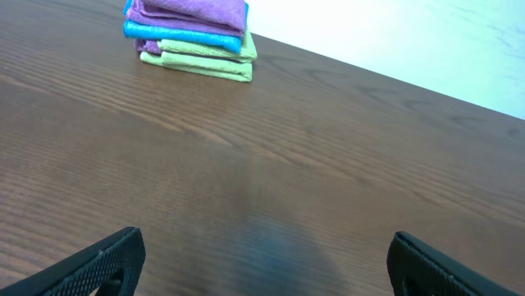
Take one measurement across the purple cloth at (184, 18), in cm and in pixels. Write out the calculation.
True span ≈ 15.4 cm
Edge pixels: (128, 18), (244, 18)
Apparent span = 244 - 128 = 116 px
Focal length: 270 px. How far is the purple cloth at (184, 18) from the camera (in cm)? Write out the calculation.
Depth = focal length * true span / apparent span = 270 * 15.4 / 116 = 35.8 cm
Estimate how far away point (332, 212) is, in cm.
28.8
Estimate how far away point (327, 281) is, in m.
0.233
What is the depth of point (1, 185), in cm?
22.4
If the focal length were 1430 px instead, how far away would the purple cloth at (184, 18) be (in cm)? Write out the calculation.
Depth = focal length * true span / apparent span = 1430 * 15.4 / 116 = 189.8 cm
